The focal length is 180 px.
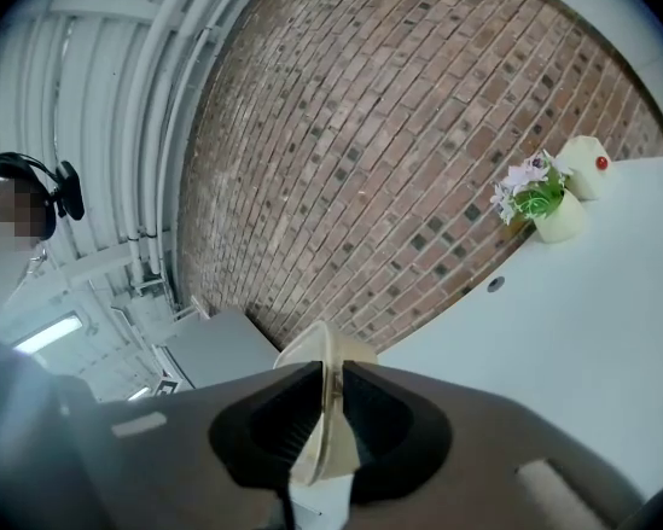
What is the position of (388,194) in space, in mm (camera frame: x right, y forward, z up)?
(180, 549, 224)

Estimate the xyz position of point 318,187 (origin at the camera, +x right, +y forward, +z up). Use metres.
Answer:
(-0.049, 0.651, 0.289)

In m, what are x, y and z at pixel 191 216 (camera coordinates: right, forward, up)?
(-1.074, 1.178, 0.382)

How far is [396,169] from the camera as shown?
20.12 inches

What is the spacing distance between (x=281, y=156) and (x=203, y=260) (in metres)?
1.070

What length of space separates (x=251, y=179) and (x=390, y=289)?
78.8 cm

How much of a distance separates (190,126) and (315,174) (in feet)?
3.872

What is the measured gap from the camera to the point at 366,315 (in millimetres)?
723

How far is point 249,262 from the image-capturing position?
3.191 feet

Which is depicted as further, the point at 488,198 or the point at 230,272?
the point at 230,272

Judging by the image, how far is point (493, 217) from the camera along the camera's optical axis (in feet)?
1.378

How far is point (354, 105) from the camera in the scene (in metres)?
0.495

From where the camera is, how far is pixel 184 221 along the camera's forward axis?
1.270 metres

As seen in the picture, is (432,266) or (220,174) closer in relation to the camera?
(432,266)

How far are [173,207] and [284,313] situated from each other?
4.888ft

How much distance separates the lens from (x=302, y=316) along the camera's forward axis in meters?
0.902

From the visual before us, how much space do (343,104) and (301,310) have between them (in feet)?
2.922

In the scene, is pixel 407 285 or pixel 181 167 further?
pixel 181 167

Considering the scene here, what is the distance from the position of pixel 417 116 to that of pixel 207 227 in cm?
130.3

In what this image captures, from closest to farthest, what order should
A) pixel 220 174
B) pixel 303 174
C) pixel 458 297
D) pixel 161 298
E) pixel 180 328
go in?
1. pixel 458 297
2. pixel 303 174
3. pixel 220 174
4. pixel 180 328
5. pixel 161 298

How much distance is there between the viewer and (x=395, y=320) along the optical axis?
26.27 inches

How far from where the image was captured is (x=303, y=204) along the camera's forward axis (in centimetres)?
70.0

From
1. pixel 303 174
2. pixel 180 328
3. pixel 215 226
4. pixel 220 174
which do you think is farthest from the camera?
pixel 180 328
